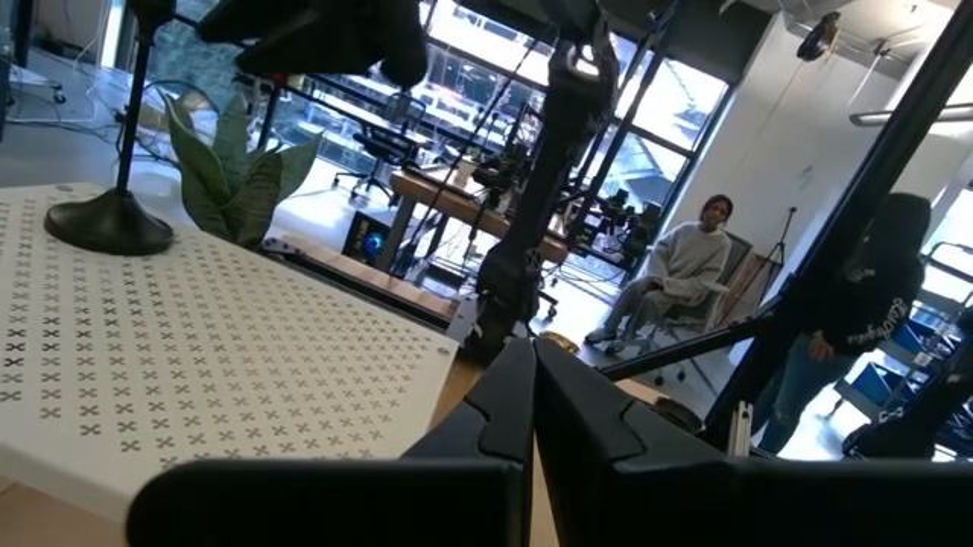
axial distance tip to the black holder at (107, 225): 20.5 cm.
L/R offset to the black holder at (107, 225): 25.4 cm left.
